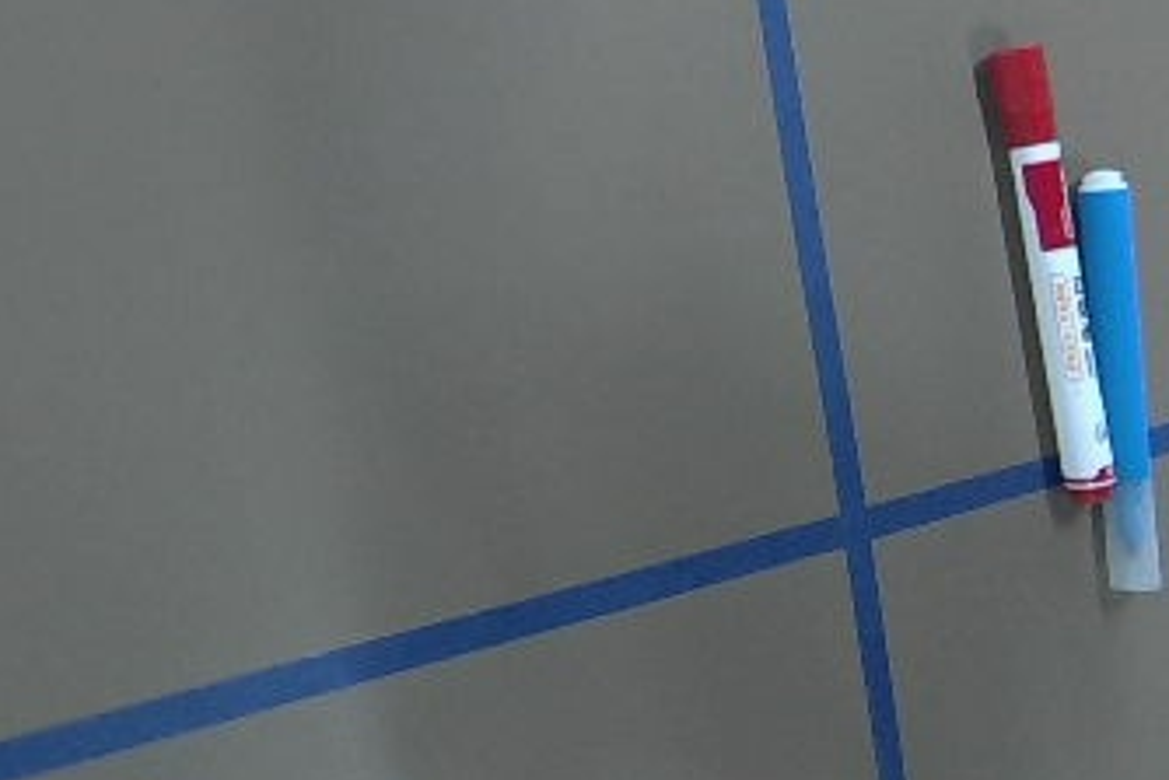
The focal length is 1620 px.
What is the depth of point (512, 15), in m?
0.441
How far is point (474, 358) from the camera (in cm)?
43.3
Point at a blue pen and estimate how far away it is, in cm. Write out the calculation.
Location: (1107, 201)
Edges: (1102, 172), (1135, 590)
Size in the image = sqrt((1135 - 1102)**2 + (590 - 172)**2) = 419 px
Real size ~ 13.3 cm
Depth = focal length * real size / size in the image = 1620 * 13.3 / 419 = 51.4 cm
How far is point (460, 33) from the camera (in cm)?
43.5
